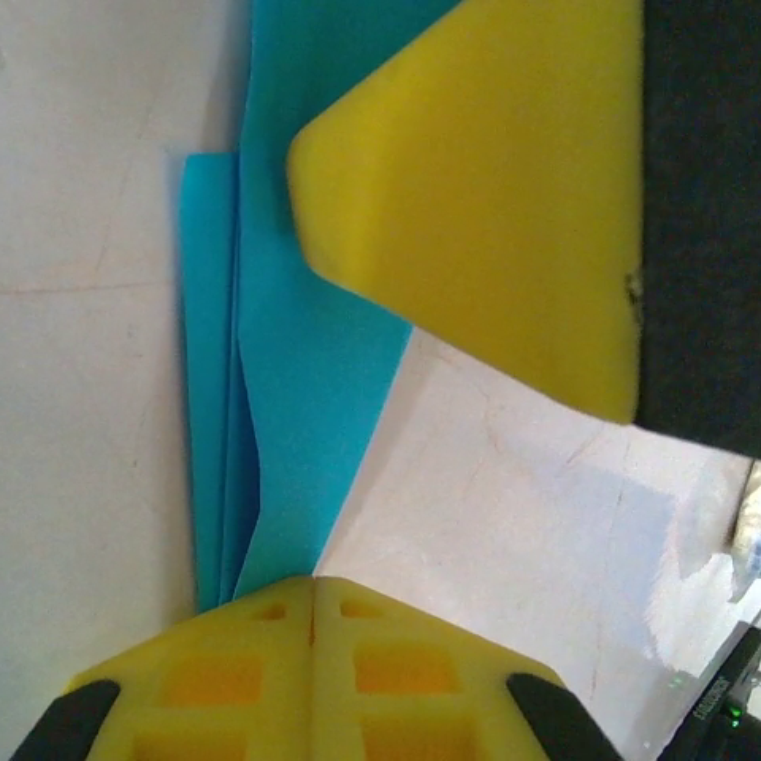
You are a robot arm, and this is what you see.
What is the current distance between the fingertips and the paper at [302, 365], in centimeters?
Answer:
About 3.9 cm from the paper at [302, 365].
